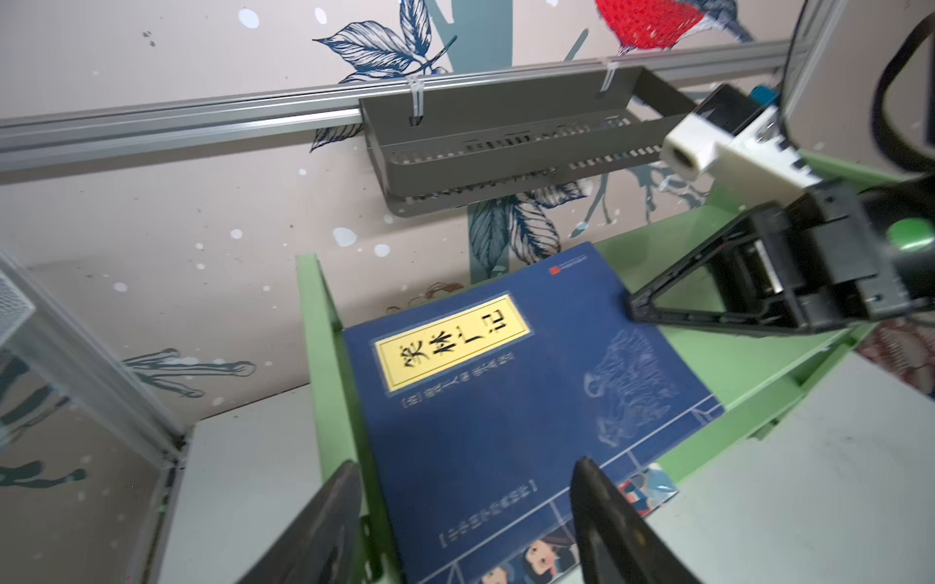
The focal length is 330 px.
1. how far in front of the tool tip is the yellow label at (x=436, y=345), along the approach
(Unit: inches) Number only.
4.0
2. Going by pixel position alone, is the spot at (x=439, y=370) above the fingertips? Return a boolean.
True
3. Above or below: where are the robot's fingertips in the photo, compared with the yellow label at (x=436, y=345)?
Below
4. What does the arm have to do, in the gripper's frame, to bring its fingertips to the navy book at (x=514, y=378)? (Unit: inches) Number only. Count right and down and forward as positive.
1.2, 1.7, 3.4
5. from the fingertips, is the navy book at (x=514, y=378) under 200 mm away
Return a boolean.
True
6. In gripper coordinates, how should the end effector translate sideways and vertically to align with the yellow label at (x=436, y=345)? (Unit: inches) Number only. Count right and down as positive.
-0.6, 1.3
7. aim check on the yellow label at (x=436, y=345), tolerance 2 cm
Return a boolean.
False
